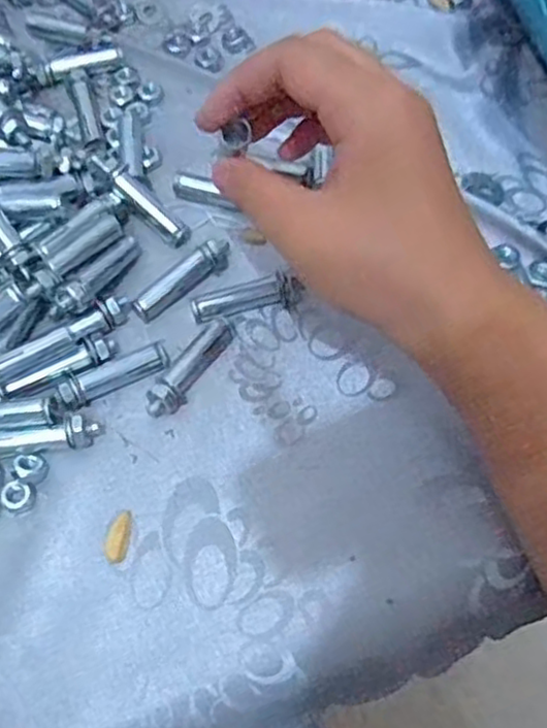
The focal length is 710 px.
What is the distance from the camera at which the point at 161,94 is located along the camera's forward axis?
0.397 meters

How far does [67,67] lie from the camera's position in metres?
0.396

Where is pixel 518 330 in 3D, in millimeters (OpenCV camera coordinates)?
(79, -10, 243)

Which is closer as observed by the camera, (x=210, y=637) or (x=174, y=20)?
(x=210, y=637)

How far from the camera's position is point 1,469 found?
28.5 centimetres

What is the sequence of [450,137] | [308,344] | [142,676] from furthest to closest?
1. [450,137]
2. [308,344]
3. [142,676]

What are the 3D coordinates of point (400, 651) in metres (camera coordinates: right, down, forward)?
(0.049, 0.111, 0.271)

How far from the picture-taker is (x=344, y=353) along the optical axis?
1.076ft

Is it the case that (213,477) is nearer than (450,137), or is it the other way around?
(213,477)

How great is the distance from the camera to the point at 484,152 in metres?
0.393

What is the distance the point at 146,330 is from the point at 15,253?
0.068 metres

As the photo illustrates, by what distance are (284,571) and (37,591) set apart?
0.323 feet

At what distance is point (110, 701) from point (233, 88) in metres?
0.229

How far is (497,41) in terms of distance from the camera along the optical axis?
1.384 feet

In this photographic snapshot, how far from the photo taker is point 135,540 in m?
0.278

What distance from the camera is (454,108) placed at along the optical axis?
0.404 metres

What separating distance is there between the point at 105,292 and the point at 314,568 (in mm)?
158

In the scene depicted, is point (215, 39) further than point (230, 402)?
Yes

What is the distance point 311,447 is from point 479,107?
0.719 ft

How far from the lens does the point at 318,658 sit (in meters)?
0.266

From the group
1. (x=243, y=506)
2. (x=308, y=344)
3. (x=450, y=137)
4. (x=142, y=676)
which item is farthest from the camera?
(x=450, y=137)

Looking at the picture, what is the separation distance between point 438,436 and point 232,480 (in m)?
0.089

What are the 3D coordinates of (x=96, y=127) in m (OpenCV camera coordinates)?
(-0.094, -0.125, 0.376)
